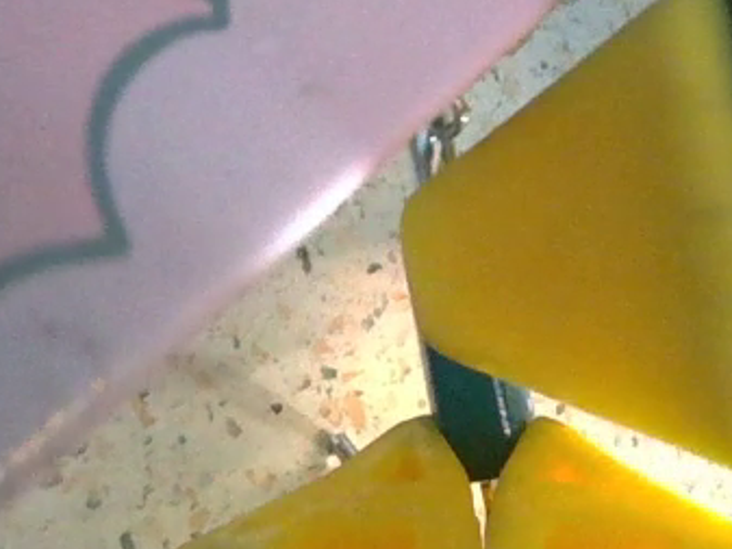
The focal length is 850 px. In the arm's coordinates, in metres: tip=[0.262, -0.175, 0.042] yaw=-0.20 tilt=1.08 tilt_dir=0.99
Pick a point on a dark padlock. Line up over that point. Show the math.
Dark padlock: pixel (476, 409)
Spot straight below the gripper: (484, 484)
Gap right in the picture ≈ -0.005 m
Gap up in the picture ≈ 0.006 m
Picture right, in the arm's axes = (cos(yaw), sin(yaw)) = (cos(-0.20), sin(-0.20)) = (0.980, -0.199)
Picture up, in the arm's axes = (-sin(yaw), cos(yaw)) = (0.199, 0.980)
Move = gap right × picture right + gap up × picture up = -0.005 × (0.980, -0.199) + 0.006 × (0.199, 0.980) = (-0.004, 0.007) m
Goal = tip + move = (0.262, -0.175) + (-0.004, 0.007) = (0.258, -0.168) m
Length of the move = √((-0.004)² + 0.007²) = 0.008 m
Already lined up (within 0.02 m)? 0.008 < 0.02, so yes
